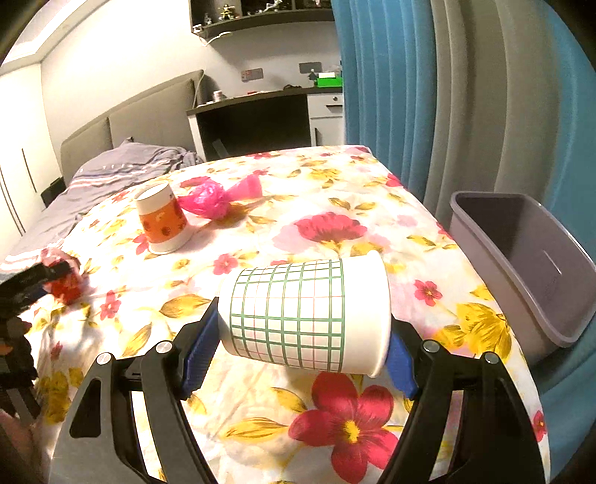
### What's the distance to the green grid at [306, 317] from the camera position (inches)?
3.6 in

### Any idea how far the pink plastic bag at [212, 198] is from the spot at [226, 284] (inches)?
8.0 in

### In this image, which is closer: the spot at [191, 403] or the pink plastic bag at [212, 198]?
The spot at [191, 403]

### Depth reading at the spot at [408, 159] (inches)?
21.0 in

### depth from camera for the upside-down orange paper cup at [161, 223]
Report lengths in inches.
9.8 in

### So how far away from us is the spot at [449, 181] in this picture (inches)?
14.9 in

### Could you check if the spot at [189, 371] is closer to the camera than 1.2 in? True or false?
False

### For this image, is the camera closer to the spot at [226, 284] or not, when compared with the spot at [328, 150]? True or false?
True

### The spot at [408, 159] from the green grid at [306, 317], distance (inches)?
23.3 in

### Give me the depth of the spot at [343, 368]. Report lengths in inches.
3.7 in

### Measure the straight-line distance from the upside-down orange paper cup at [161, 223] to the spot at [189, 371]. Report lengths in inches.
9.2 in

